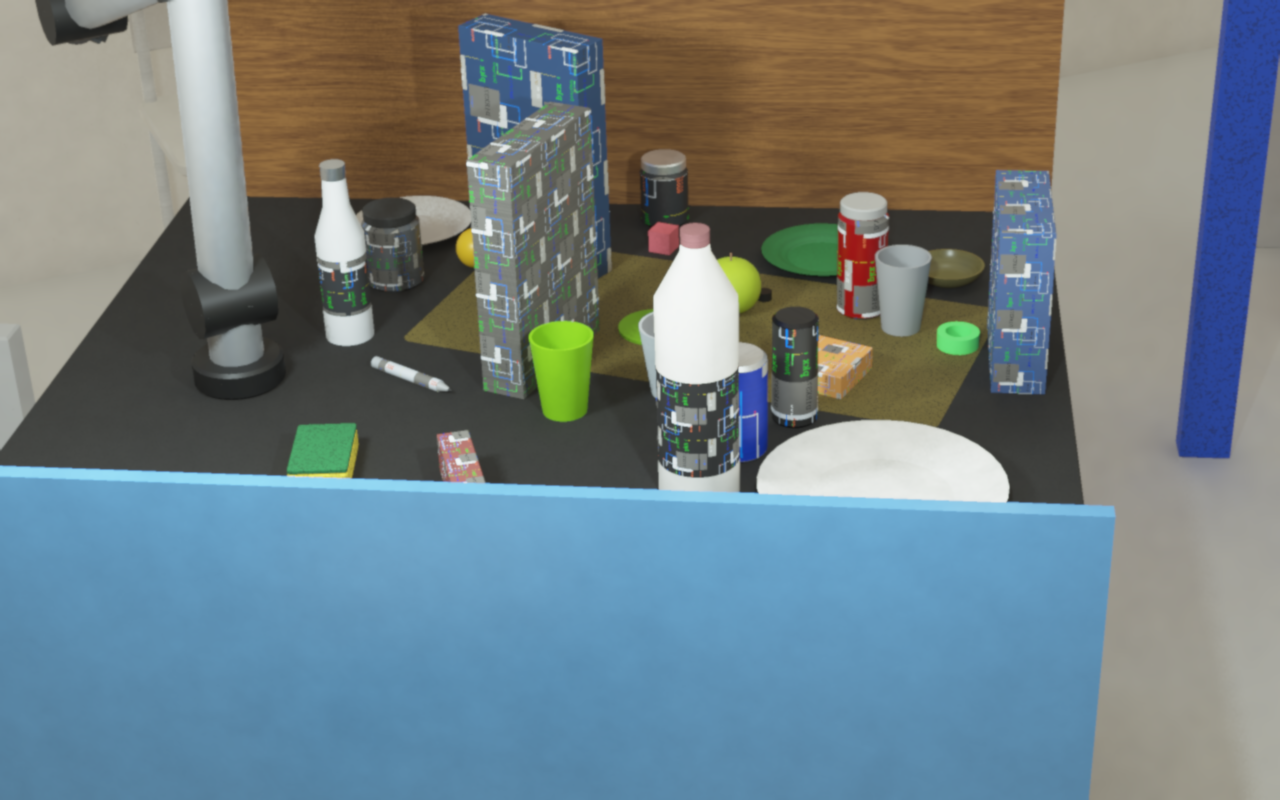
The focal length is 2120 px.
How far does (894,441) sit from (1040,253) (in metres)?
0.271

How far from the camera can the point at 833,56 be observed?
9.691 feet

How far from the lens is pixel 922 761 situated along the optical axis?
2.230 metres

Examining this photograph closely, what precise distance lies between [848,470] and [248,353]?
734 millimetres

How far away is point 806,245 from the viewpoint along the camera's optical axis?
285.1 cm

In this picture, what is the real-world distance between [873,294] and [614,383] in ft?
1.168

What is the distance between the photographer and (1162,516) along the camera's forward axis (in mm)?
3832

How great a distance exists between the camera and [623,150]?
305.9cm

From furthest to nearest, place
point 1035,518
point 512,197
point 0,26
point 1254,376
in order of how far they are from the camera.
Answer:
point 0,26, point 1254,376, point 512,197, point 1035,518

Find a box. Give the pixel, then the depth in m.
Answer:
[532, 239], 2.447 m

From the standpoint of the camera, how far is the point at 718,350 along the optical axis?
7.202 feet

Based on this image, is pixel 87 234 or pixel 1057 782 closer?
pixel 1057 782

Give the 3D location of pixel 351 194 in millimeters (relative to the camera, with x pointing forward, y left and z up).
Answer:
(3144, 428, 305)

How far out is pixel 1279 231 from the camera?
4.777 m

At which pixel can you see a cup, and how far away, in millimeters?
(902, 287), 2580 millimeters

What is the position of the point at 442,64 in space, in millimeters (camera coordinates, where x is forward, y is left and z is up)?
(3027, 282, 479)

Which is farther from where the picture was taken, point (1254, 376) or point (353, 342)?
point (1254, 376)

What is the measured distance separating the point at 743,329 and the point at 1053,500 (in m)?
0.525

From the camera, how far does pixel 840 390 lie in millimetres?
2479
